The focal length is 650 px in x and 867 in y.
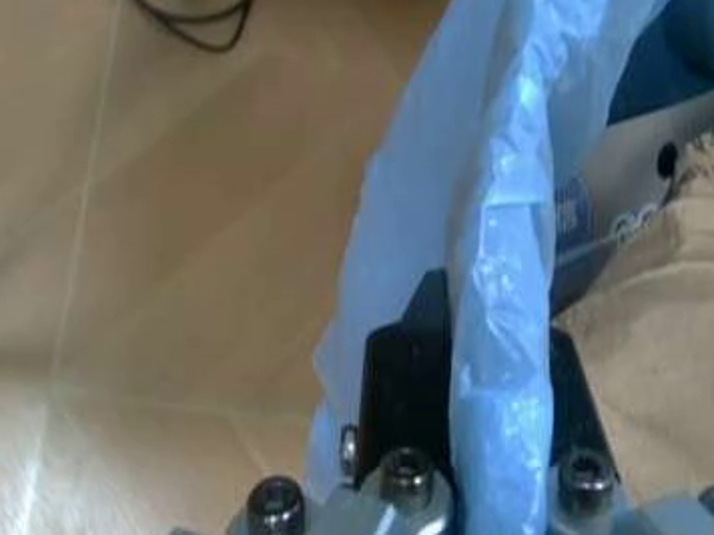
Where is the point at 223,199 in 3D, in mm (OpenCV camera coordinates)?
(-173, -66, 877)

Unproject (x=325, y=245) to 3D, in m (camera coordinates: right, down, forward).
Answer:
(-0.040, -0.021, 0.886)

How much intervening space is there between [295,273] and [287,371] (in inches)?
3.96

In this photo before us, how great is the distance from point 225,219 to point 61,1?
1.034ft

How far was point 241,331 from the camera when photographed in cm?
83.3

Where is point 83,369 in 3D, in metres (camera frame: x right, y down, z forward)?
(-0.320, 0.091, 0.787)

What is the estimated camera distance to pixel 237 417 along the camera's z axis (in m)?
0.804

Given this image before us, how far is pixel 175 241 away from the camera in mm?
849

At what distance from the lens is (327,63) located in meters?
0.964

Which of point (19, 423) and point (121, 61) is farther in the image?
point (121, 61)

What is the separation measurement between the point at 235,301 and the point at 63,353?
0.204 metres

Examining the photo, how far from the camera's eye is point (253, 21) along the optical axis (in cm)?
95.9

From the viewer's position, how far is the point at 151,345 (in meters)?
0.809

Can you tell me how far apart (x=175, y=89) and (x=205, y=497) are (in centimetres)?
41.2

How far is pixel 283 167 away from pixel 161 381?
0.269m

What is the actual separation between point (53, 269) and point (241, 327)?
0.228m

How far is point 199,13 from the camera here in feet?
3.097

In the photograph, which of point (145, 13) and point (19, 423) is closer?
point (19, 423)

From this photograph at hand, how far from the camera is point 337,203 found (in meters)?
0.906

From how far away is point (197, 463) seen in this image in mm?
781
